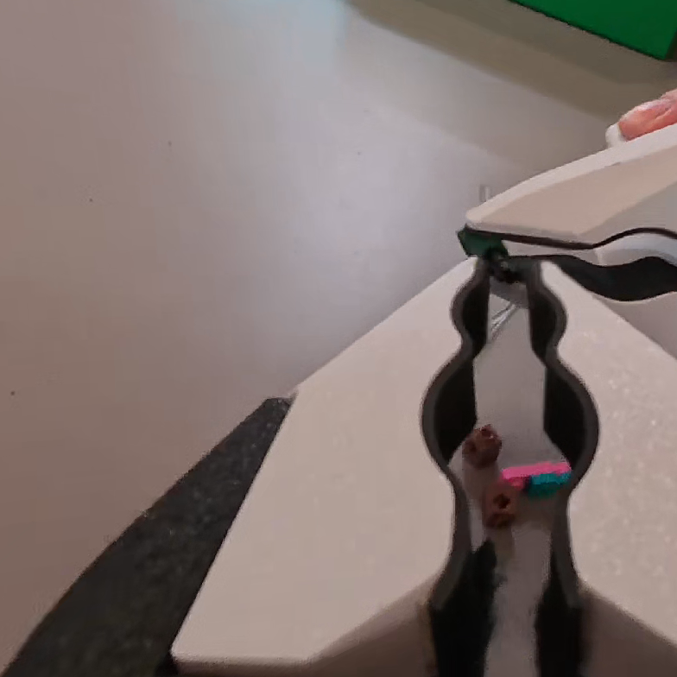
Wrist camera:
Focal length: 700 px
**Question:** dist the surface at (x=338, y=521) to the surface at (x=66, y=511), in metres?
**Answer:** ~0.136m.

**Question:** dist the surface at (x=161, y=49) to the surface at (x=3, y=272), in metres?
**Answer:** ~0.177m.

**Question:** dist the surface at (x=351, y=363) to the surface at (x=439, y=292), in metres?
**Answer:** ~0.023m.

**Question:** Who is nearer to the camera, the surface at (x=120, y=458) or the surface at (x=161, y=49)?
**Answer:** The surface at (x=120, y=458).

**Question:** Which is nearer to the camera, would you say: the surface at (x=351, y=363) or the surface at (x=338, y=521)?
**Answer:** The surface at (x=338, y=521).

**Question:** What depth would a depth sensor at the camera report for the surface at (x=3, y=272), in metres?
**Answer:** ~0.259m.

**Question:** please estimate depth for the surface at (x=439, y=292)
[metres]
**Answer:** ~0.118m.

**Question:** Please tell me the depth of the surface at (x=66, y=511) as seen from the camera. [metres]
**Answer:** ~0.197m.

